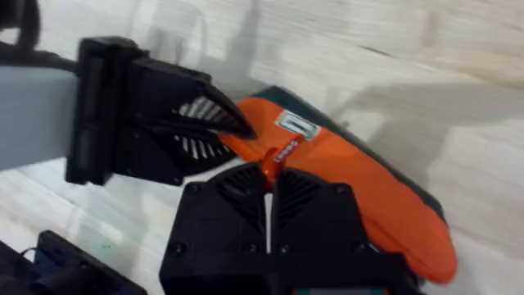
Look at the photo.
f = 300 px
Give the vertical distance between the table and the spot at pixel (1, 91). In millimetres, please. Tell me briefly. Its height is 216 mm.
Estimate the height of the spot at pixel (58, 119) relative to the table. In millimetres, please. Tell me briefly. Its height is 183 mm.
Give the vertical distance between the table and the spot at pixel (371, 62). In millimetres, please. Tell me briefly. It's 0 mm up.
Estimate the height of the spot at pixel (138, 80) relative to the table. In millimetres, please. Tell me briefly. Its height is 155 mm.
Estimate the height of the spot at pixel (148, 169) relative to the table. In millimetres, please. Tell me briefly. Its height is 134 mm.
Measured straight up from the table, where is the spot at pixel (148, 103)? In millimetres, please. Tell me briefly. It's 150 mm up.
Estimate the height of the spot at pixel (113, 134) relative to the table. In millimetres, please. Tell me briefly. Its height is 158 mm.
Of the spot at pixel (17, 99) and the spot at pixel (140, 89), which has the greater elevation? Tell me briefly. The spot at pixel (17, 99) is higher.
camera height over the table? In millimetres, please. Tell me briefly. It's 314 mm up.
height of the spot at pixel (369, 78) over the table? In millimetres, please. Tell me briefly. It's 0 mm up.
